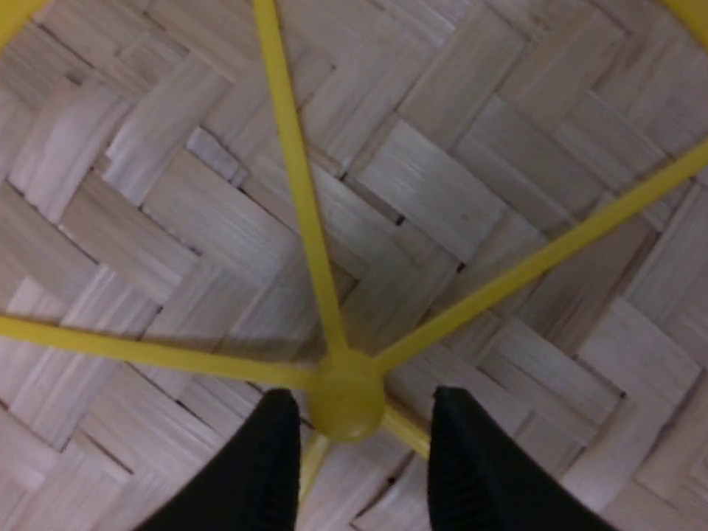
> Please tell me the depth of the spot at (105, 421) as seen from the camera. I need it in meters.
It's roughly 0.146 metres from the lens.
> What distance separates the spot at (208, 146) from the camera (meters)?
It's 0.139 metres away.
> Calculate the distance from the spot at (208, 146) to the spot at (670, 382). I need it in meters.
My estimate is 0.112 metres.
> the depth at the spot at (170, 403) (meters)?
About 0.145 metres.
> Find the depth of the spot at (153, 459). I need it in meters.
Close to 0.147 metres.
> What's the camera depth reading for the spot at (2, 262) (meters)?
0.143 metres, roughly.
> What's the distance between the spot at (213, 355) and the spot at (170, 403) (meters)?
Just about 0.014 metres.
